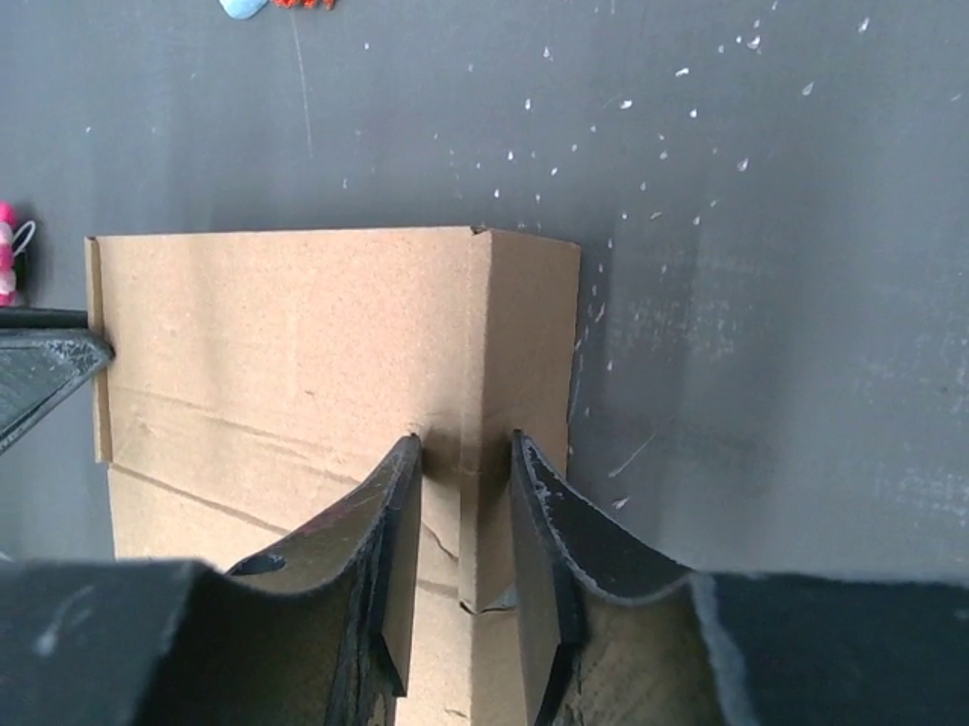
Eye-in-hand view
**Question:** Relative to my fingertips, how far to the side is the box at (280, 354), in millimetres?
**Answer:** Left 55 millimetres

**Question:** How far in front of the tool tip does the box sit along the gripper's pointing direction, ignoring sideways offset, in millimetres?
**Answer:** 33 millimetres

